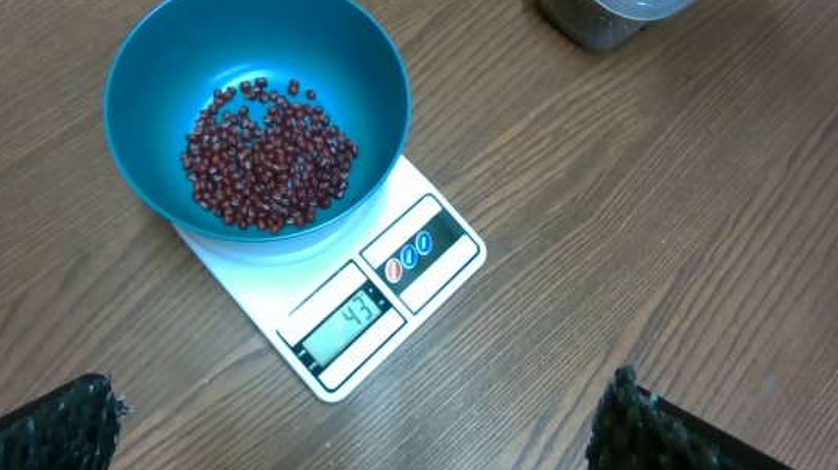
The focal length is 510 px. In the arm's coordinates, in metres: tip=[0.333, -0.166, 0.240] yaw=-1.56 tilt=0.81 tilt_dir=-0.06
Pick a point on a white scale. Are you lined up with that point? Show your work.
White scale: at (444, 268)
Where the gripper would land if lowered vertically: (336, 407)
Gap right in the image: about 0.071 m
Gap up in the image: about 0.090 m
Image right, in the arm's axes = (cos(yaw), sin(yaw)) = (cos(-1.56), sin(-1.56)) = (0.011, -1.000)
Image up, in the arm's axes = (-sin(yaw), cos(yaw)) = (1.000, 0.011)
Move = gap right * image right + gap up * image up = 0.071 * (0.011, -1.000) + 0.090 * (1.000, 0.011) = (0.091, -0.070) m
New position = tip + move = (0.333, -0.166) + (0.091, -0.070) = (0.424, -0.236) m
Distance to move = sqrt(0.091^2 + (-0.070)^2) = 0.115 m
Lined up (within 0.02 m)? 0.115 >= 0.02, so no
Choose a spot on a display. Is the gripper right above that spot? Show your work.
Display: at (351, 318)
Where the gripper would land if lowered vertically: (336, 407)
Gap right in the image: about 0.008 m
Gap up in the image: about 0.055 m
Image right, in the arm's axes = (cos(yaw), sin(yaw)) = (cos(-1.56), sin(-1.56)) = (0.011, -1.000)
Image up, in the arm's axes = (-sin(yaw), cos(yaw)) = (1.000, 0.011)
Move = gap right * image right + gap up * image up = 0.008 * (0.011, -1.000) + 0.055 * (1.000, 0.011) = (0.055, -0.007) m
New position = tip + move = (0.333, -0.166) + (0.055, -0.007) = (0.388, -0.173) m
Distance to move = sqrt(0.055^2 + (-0.007)^2) = 0.055 m
Lined up (within 0.02 m)? 0.055 >= 0.02, so no
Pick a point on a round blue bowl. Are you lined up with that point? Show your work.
Round blue bowl: at (161, 52)
Where the gripper would land if lowered vertically: (336, 407)
Gap right in the image: about -0.112 m
Gap up in the image: about 0.200 m
Image right, in the arm's axes = (cos(yaw), sin(yaw)) = (cos(-1.56), sin(-1.56)) = (0.011, -1.000)
Image up, in the arm's axes = (-sin(yaw), cos(yaw)) = (1.000, 0.011)
Move = gap right * image right + gap up * image up = -0.112 * (0.011, -1.000) + 0.200 * (1.000, 0.011) = (0.199, 0.114) m
New position = tip + move = (0.333, -0.166) + (0.199, 0.114) = (0.532, -0.052) m
Distance to move = sqrt(0.199^2 + 0.114^2) = 0.229 m
Lined up (within 0.02 m)? 0.229 >= 0.02, so no
